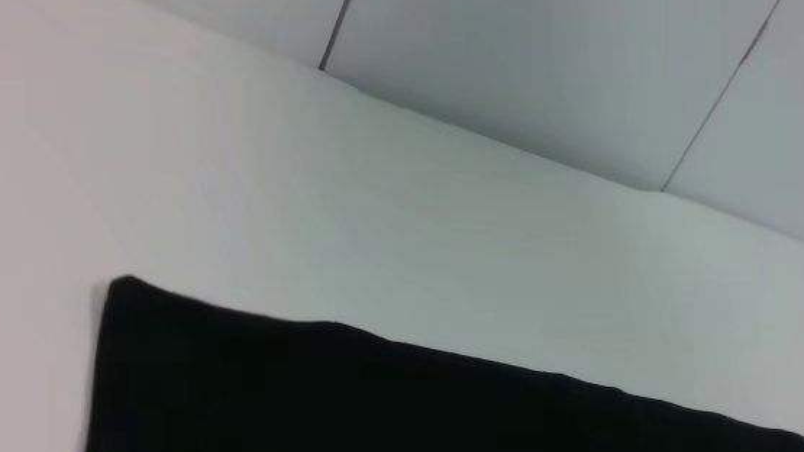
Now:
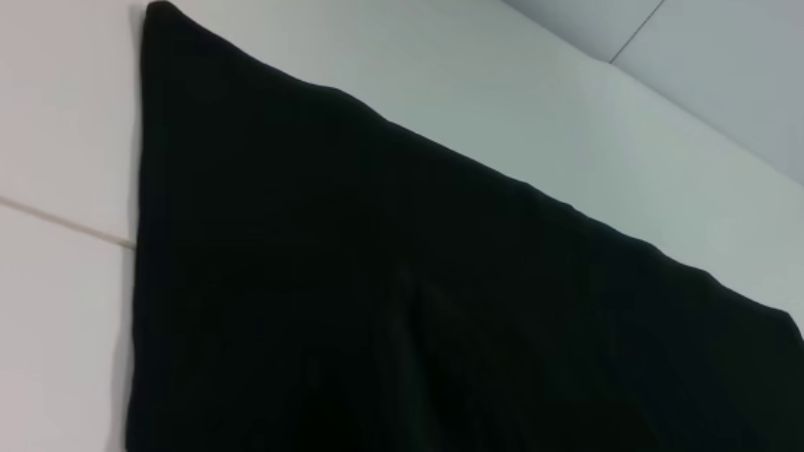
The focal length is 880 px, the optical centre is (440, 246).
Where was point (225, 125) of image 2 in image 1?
[188, 406]
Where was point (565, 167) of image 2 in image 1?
[610, 334]
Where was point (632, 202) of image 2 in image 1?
[695, 356]
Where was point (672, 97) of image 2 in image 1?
[736, 211]
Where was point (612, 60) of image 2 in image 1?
[662, 187]
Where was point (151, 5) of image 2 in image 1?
[114, 282]
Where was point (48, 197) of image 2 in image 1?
out of view
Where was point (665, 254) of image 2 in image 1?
[738, 419]
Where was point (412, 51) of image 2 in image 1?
[424, 242]
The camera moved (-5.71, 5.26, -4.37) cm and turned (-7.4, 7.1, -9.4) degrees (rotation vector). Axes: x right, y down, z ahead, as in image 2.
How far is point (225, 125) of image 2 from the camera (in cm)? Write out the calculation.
In image 1: (188, 406)
Lens distortion: small
Without the rotation = (188, 406) rotated by (7.4, -7.1, 9.4) degrees = (55, 242)
Shift in x = 55 − 225 = -170 px
Pixels from centre = 55 − 440 = -385 px
Depth = (focal length × move right − pixels from centre × move ahead) / shift = (880 × (-5.71) − (-385) × (-4.37)) / (-170) = (-5024.8 − 1682.45) / (-170) = -6707.25 / (-170) = 39.5 cm
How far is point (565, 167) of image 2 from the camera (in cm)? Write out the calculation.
In image 1: (610, 334)
Lens distortion: small
Without the rotation = (610, 334) rotated by (7.4, -7.1, 9.4) degrees = (492, 237)
Shift in x = 492 − 565 = -73 px
Pixels from centre = 492 − 440 = 52 px
Depth = (focal length × move right − pixels from centre × move ahead) / shift = (880 × (-5.71) − 52 × (-4.37)) / (-73) = (-5024.8 − (-227.24)) / (-73) = -4797.56 / (-73) = 65.7 cm
